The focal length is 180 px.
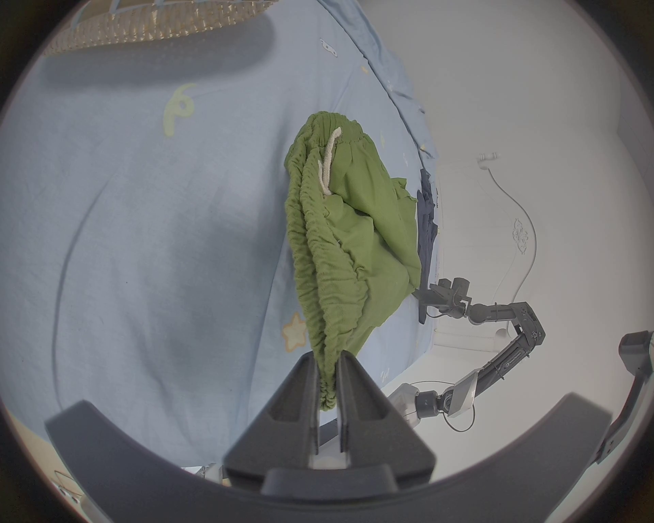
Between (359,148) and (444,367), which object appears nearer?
(359,148)

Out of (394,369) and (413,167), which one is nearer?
(394,369)

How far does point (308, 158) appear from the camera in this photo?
0.12 m

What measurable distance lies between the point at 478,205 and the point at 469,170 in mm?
332

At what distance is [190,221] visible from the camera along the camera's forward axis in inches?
3.78

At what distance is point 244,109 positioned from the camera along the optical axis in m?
0.12

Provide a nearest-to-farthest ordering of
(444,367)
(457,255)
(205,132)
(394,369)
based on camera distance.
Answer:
1. (205,132)
2. (394,369)
3. (444,367)
4. (457,255)

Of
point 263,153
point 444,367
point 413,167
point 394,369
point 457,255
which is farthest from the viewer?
point 457,255

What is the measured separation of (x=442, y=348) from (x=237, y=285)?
3.710 feet

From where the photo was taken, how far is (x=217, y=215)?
4.36 inches

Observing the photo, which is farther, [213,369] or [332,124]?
[332,124]

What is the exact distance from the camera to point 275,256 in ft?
0.49

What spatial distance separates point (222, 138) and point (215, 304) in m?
0.13

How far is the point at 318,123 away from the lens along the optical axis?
0.13 m

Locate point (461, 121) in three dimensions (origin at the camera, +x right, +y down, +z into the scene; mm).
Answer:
(1262, -1318, 1123)

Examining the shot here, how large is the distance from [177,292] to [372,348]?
30.1cm

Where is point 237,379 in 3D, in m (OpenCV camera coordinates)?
(-0.071, 0.093, 0.114)

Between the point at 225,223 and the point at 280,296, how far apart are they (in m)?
0.08

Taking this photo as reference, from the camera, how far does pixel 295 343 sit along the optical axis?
0.16m

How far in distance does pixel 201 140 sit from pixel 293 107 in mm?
119

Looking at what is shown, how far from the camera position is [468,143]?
1057mm

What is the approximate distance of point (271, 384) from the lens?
137 mm

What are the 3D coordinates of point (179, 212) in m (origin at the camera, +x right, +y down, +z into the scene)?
(-0.094, -0.032, 0.090)
